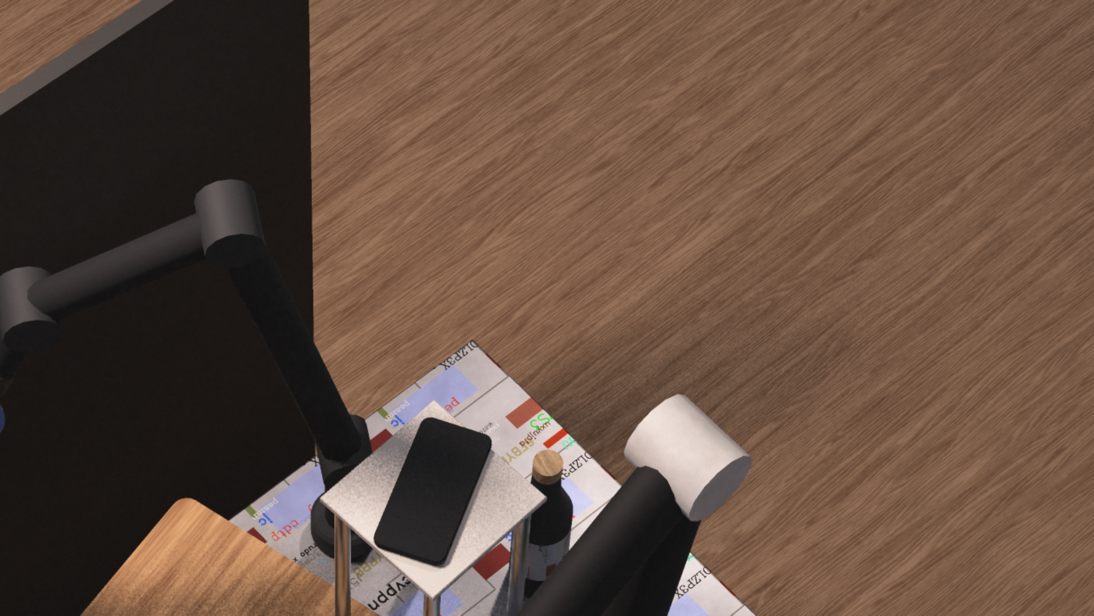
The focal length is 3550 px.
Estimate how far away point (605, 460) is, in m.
4.60
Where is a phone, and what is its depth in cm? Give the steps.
Location: (433, 491)
Endpoints: (398, 477), (467, 505)
Apparent size = sqrt((467 - 398)**2 + (505 - 477)**2) = 74 px
True size ~ 7.3 cm
Distance = focal length * true size / apparent size = 3550 * 7.3 / 74 = 350.2 cm
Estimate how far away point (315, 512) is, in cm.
366.9
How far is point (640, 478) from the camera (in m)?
2.96
